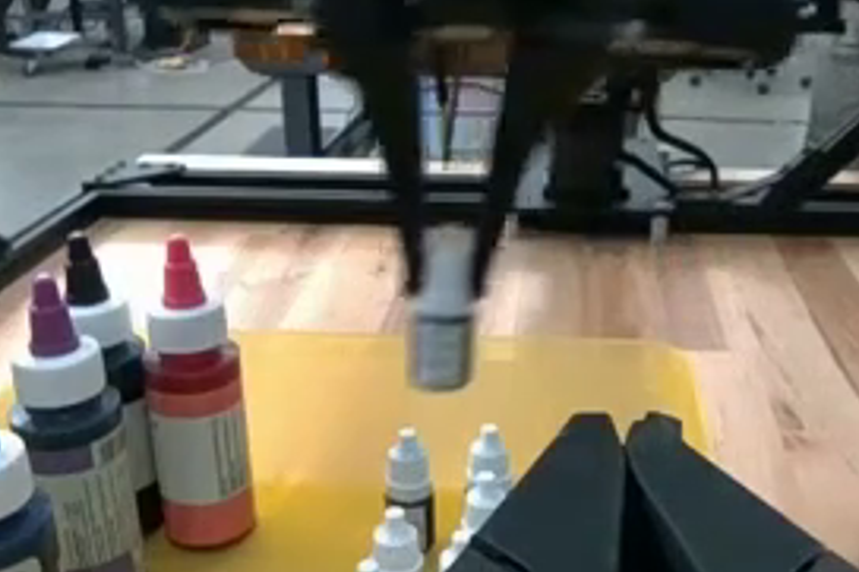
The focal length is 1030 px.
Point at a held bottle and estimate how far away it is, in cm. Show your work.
Pixel: (440, 342)
Endpoints: (443, 225), (443, 390)
Span in pixels = 390 − 225 = 165 px
Actual span ≈ 5.0 cm
Depth = focal length × actual span / span in pixels = 1030 × 5.0 / 165 = 31.2 cm
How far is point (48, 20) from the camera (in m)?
4.58
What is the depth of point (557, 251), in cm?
72.2
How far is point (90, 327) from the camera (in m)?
0.36
